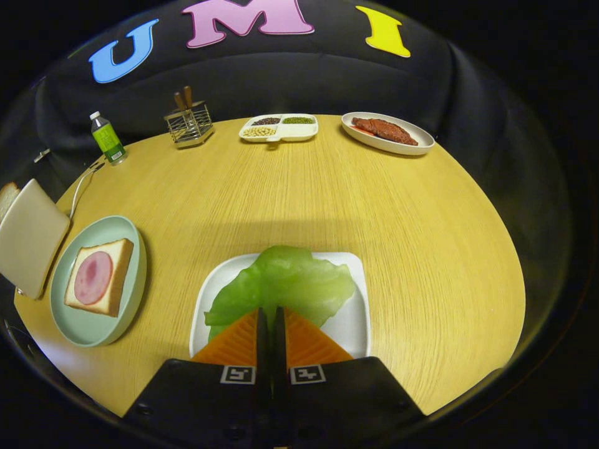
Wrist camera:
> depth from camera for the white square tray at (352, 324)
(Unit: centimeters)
14.5 cm.
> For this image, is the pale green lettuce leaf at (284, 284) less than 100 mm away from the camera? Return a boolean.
False
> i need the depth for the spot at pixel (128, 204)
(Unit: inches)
10.5 in.
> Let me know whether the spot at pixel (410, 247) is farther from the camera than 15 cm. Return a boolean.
True
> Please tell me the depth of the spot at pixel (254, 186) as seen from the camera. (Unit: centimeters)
27.4 cm.
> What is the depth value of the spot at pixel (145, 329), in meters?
0.131 m.
